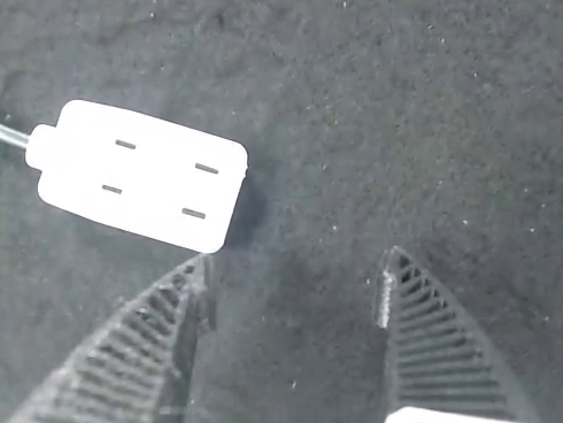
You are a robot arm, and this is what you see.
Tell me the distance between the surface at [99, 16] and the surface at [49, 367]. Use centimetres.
~10.2 centimetres

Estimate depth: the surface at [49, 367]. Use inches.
~5.7 inches

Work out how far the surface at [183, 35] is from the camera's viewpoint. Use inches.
~6.1 inches

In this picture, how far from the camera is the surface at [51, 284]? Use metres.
~0.146 metres

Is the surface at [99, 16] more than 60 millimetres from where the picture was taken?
Yes

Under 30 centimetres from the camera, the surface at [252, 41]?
Yes

